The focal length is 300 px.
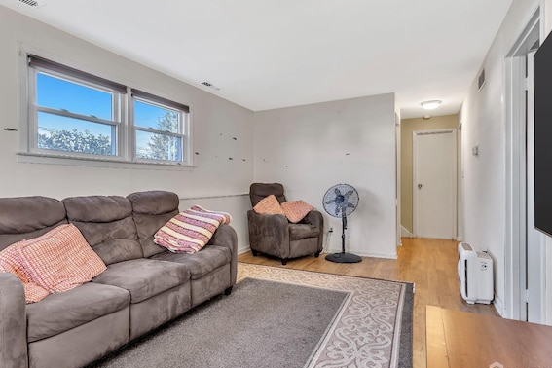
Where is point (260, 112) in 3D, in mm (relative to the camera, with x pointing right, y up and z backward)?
(-268, 1252, -5202)

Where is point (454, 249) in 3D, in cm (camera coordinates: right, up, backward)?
(283, -104, -467)

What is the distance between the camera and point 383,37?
101 inches

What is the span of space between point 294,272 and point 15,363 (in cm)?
257

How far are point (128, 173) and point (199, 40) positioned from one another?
1.48 metres

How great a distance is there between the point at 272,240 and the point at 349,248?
4.15ft

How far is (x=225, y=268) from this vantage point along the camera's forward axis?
2735 mm

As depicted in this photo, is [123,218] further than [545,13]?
Yes

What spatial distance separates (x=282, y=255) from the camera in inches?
151

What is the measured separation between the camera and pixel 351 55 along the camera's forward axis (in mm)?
2940

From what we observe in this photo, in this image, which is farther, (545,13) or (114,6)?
(114,6)

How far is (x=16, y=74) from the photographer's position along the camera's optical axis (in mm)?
2239

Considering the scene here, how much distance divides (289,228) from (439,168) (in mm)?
3443

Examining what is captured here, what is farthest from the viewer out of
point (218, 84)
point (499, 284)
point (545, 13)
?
point (218, 84)

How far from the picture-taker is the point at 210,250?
8.83 ft

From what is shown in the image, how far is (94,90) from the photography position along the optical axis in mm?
2827

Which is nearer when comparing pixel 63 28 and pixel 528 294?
pixel 528 294

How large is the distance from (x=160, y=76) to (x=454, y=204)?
5.30 metres

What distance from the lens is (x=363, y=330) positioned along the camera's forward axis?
210 centimetres

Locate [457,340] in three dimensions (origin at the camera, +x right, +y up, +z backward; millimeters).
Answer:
(587, -506, -951)

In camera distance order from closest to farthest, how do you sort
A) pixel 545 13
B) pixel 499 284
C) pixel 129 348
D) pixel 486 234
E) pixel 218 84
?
pixel 545 13
pixel 129 348
pixel 499 284
pixel 486 234
pixel 218 84

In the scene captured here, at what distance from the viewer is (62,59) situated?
8.21ft

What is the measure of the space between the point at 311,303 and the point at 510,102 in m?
2.18
